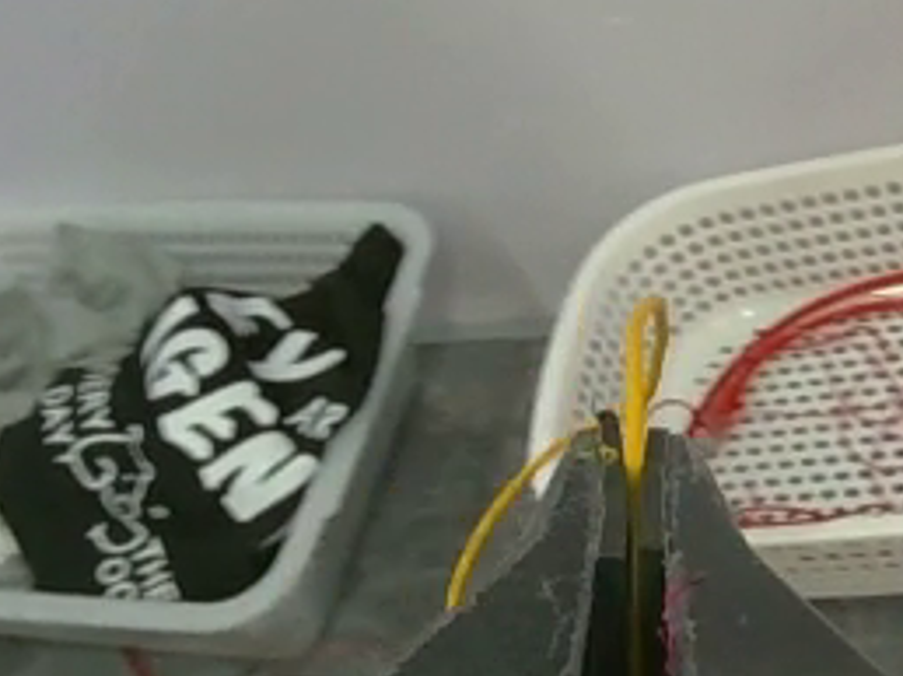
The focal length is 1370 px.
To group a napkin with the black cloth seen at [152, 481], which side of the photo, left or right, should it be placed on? Left
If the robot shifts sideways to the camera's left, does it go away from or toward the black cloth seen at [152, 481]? Toward
